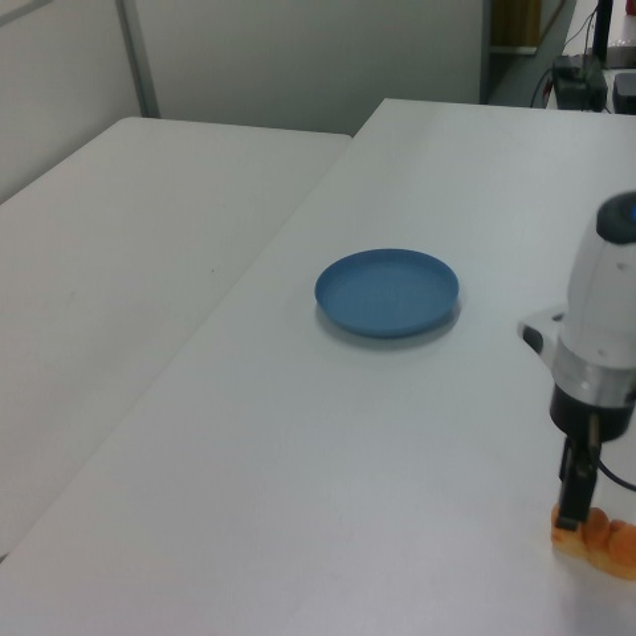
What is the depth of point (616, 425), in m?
0.734
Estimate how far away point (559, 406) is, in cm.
74.9
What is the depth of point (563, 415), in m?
0.748
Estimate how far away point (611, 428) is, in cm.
73.4
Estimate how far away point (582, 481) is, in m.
0.738
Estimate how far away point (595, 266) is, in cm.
63.7
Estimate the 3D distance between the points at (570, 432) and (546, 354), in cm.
7.7
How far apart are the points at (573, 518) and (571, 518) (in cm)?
0.1
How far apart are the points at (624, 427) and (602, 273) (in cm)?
18.3
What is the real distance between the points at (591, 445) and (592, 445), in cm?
0.1
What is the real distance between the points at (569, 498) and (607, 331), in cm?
18.2
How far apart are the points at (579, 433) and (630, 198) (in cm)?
22.7
